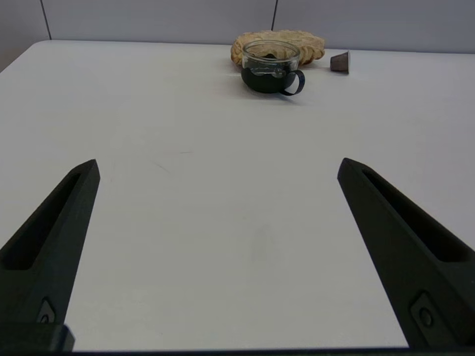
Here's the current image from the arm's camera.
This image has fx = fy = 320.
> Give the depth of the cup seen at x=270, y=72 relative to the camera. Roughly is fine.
41 cm
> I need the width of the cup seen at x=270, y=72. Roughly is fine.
7 cm
